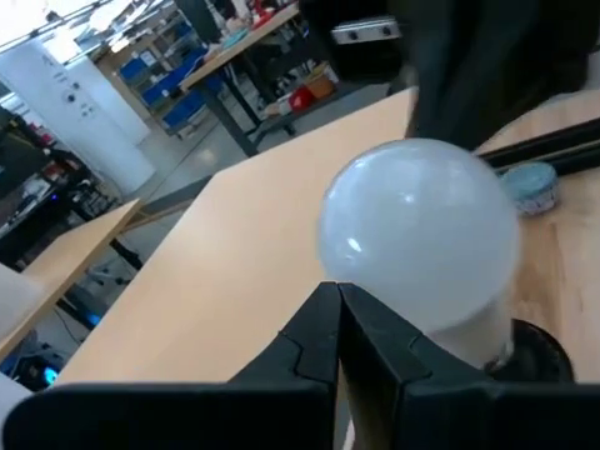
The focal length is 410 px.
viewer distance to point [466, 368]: 61 millimetres
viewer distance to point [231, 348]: 598 millimetres
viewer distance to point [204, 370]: 597 millimetres
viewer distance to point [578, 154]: 470 millimetres
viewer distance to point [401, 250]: 106 millimetres
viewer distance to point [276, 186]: 963 millimetres
